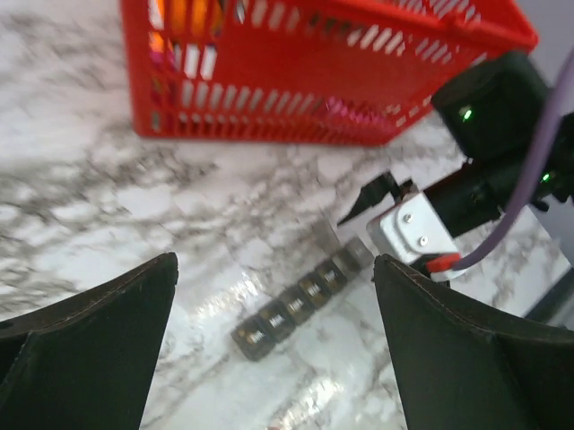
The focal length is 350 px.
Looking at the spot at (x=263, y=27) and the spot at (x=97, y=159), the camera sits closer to the spot at (x=263, y=27).
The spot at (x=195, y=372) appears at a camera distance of 32.8 cm.
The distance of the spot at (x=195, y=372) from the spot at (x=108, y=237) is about 15.7 cm.
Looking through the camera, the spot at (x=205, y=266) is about 37.6 cm away.
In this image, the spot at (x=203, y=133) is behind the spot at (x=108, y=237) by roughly 7.3 cm.
